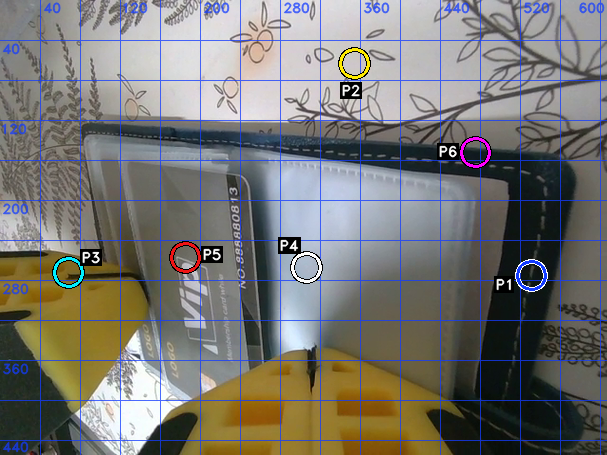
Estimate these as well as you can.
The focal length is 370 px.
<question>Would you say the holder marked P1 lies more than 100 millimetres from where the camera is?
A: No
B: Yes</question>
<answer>A</answer>
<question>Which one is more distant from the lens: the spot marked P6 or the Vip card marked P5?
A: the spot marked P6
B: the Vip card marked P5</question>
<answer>B</answer>
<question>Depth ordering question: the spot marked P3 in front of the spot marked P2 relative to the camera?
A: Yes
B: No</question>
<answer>B</answer>
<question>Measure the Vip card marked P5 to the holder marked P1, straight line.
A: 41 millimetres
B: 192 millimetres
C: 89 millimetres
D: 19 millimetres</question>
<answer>C</answer>
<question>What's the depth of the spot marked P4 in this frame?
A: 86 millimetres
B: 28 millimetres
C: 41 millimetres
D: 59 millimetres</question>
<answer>A</answer>
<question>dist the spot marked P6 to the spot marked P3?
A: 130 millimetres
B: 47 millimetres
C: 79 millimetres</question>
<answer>A</answer>
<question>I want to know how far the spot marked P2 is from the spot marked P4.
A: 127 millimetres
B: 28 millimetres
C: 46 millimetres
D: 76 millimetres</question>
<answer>C</answer>
